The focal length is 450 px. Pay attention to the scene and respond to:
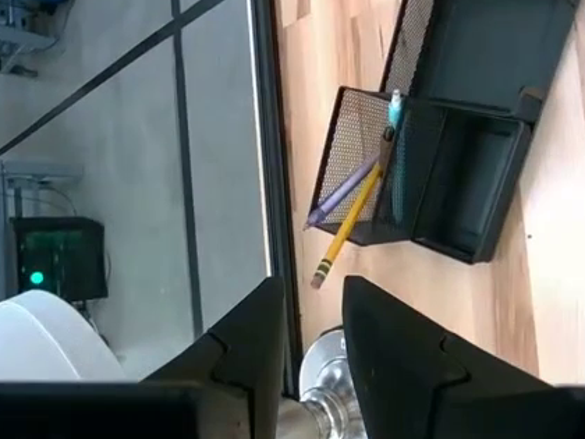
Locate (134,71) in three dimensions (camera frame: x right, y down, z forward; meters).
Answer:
(-0.861, -0.802, 2.414)

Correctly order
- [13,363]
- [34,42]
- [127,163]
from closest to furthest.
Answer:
[13,363], [127,163], [34,42]

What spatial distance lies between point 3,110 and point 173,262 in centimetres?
298.8

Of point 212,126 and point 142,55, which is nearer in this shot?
point 212,126

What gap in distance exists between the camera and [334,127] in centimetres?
32.6

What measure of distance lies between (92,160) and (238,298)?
155.4 centimetres

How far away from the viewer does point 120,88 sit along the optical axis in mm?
2530

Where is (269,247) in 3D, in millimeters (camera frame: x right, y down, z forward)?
(-26, 31, 495)

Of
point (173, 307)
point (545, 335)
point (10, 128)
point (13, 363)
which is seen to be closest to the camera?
point (13, 363)

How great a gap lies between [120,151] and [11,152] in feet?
6.846

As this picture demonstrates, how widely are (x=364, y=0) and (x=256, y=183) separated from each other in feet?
4.439

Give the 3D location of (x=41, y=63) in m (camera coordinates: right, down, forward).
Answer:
(-1.938, -1.201, 3.377)

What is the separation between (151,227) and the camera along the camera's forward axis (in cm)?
232.7

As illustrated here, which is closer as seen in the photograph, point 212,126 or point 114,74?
point 212,126

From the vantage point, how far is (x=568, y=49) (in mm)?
314

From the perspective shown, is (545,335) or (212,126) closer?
(545,335)

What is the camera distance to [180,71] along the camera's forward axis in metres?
2.117

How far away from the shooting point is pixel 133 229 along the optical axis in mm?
2455

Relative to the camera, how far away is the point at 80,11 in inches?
114.33

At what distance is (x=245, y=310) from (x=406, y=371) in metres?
0.031

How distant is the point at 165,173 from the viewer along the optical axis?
2.221m

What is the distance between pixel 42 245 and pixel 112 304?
0.517 metres

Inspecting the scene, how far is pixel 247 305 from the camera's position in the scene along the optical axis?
0.087 metres
